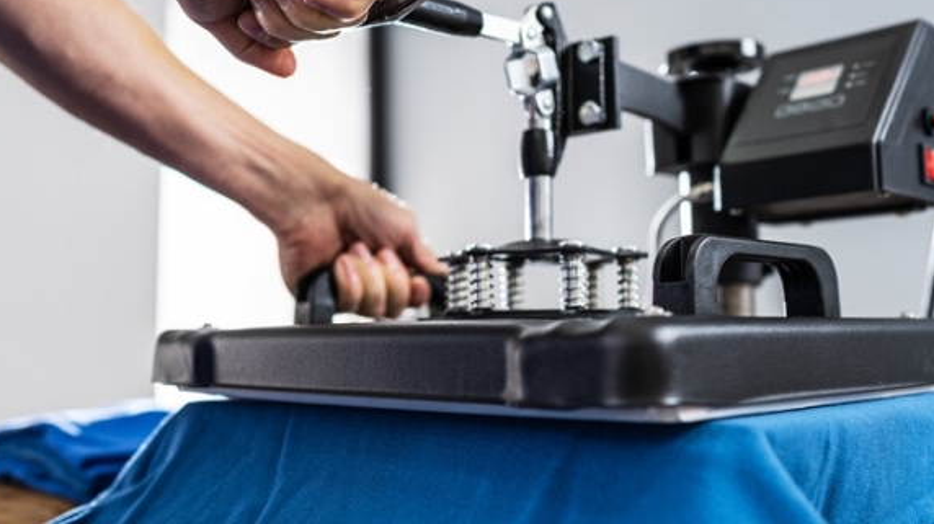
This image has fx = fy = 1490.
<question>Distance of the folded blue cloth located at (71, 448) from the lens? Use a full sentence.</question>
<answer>The distance from the camera to the folded blue cloth located at (71, 448) is 126.9 cm.</answer>
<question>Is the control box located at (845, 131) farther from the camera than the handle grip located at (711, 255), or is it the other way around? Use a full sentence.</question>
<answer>In terms of distance to the camera, between the control box located at (845, 131) and the handle grip located at (711, 255) the larger belongs to the control box.</answer>
